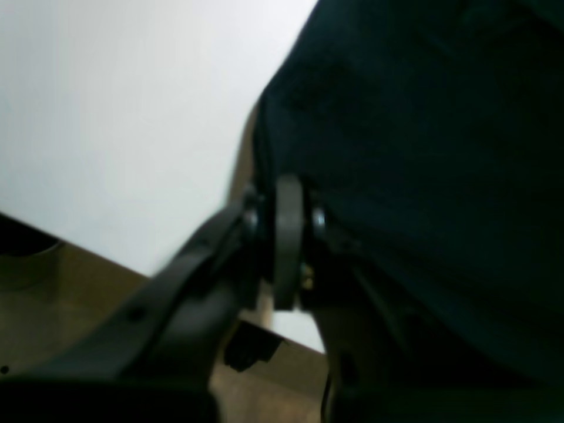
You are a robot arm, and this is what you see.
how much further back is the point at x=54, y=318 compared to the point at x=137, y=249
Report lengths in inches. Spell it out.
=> Twenty-seven inches.
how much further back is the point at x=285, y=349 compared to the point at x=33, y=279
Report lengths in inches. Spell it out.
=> Seven inches.
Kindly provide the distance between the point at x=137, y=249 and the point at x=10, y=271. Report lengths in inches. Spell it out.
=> Thirty-six inches.
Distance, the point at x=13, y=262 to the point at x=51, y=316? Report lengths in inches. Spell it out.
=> Seven inches.
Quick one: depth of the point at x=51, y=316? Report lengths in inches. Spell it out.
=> Thirty-three inches.
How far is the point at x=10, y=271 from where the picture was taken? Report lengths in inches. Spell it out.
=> Thirty-one inches.
